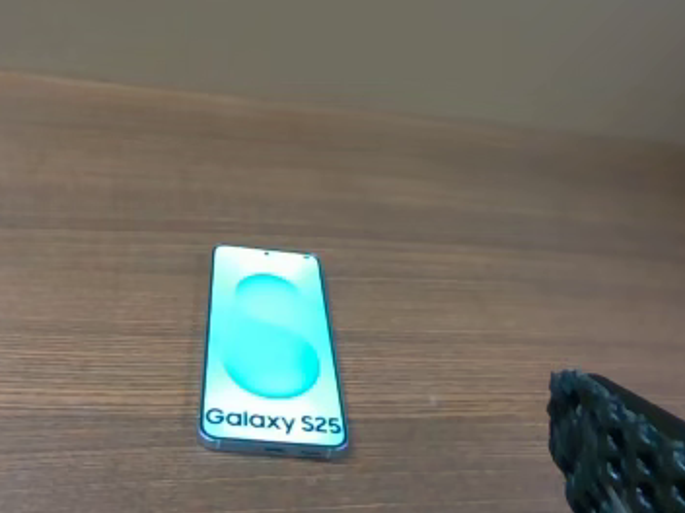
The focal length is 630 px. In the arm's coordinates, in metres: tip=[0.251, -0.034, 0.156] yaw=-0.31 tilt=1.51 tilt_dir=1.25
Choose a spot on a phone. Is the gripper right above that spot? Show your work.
Phone: pixel (273, 399)
Spot straight below the gripper: below the picture
Offset right in the picture: about 0.032 m
Offset up in the picture: about 0.149 m
Picture right, in the arm's axes = (cos(yaw), sin(yaw)) = (cos(-0.31), sin(-0.31)) = (0.952, -0.305)
Picture up, in the arm's axes = (-sin(yaw), cos(yaw)) = (0.305, 0.952)
Move = offset right * picture right + offset up * picture up = 0.032 * (0.952, -0.305) + 0.149 * (0.305, 0.952) = (0.076, 0.132) m
New position = tip + move = (0.251, -0.034) + (0.076, 0.132) = (0.327, 0.098) m
Distance to move = sqrt(0.076^2 + 0.132^2) = 0.152 m
Lined up (within 0.02 m)? 0.152 >= 0.02, so no
